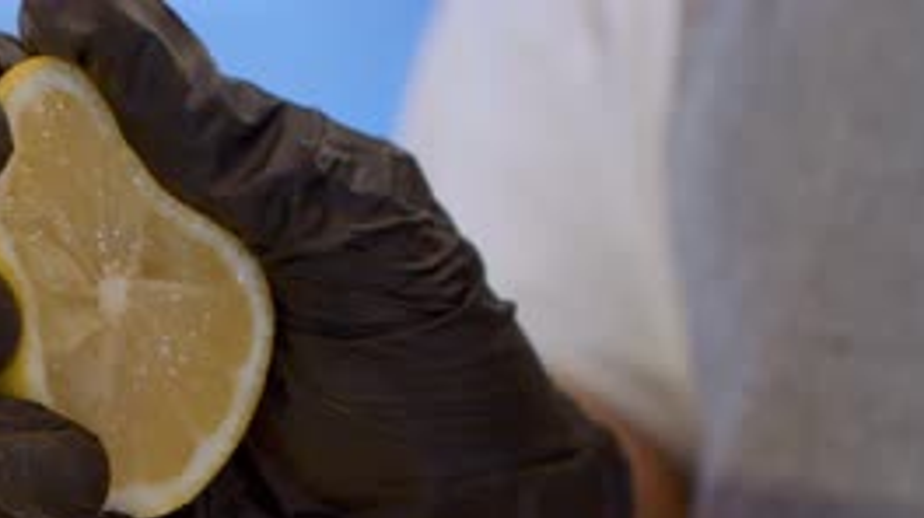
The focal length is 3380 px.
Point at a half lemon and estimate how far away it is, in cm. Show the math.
Position in the image: (117, 292)
Endpoints: (5, 75), (208, 481)
Apparent size = sqrt((208 - 5)^2 + (481 - 75)^2) = 454 px
True size ≈ 7.2 cm
Distance = focal length * true size / apparent size = 3380 * 7.2 / 454 = 53.6 cm
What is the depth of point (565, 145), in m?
0.694
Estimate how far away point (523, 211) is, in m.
0.693
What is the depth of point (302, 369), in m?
0.562
